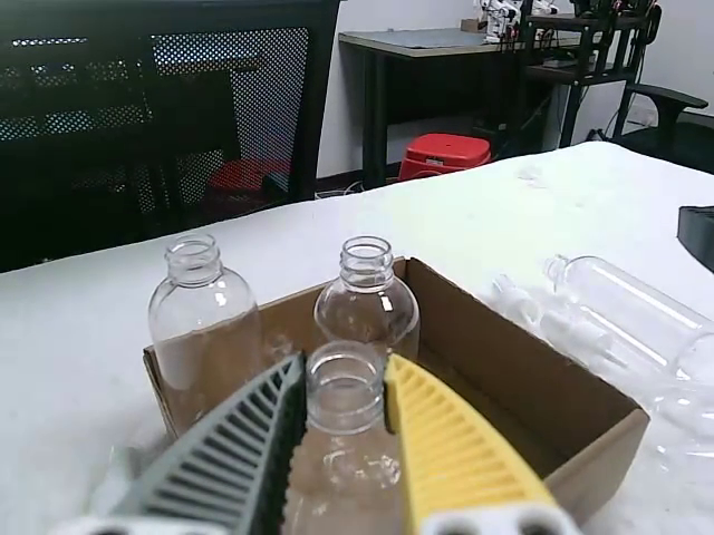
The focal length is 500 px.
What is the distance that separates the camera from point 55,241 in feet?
1.80

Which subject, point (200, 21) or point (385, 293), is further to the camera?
point (200, 21)

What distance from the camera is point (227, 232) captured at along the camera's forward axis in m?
0.44

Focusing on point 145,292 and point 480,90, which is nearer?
point 145,292

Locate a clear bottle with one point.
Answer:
(344, 390)

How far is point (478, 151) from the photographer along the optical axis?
5.606ft

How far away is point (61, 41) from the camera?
0.40 m

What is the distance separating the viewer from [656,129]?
1698 mm

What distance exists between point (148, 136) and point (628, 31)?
186.1 cm

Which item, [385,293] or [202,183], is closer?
[385,293]

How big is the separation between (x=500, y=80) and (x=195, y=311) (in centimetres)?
240.8

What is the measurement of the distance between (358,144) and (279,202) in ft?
5.93

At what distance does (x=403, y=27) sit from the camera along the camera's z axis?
2.28 metres

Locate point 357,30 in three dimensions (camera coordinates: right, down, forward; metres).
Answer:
(-0.008, -1.026, 2.180)

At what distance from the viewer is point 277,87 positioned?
55.0 cm

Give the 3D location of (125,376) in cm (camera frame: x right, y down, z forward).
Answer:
(-13.4, 6.2, 28.9)

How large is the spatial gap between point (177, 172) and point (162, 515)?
53.8cm

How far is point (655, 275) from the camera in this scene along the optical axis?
384 mm
